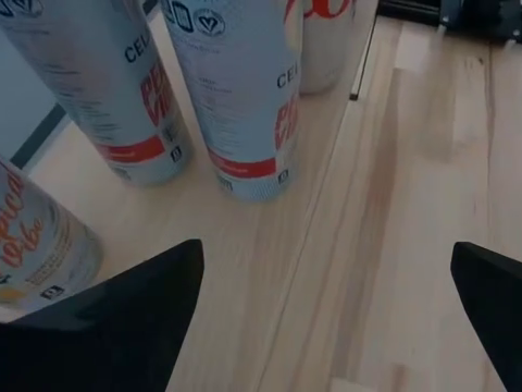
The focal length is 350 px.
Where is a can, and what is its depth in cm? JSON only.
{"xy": [82, 39], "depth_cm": 14.2}
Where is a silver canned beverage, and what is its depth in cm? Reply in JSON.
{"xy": [28, 256], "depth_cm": 15.5}
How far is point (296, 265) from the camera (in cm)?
21.7
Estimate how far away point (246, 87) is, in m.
0.144
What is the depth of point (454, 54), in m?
0.536
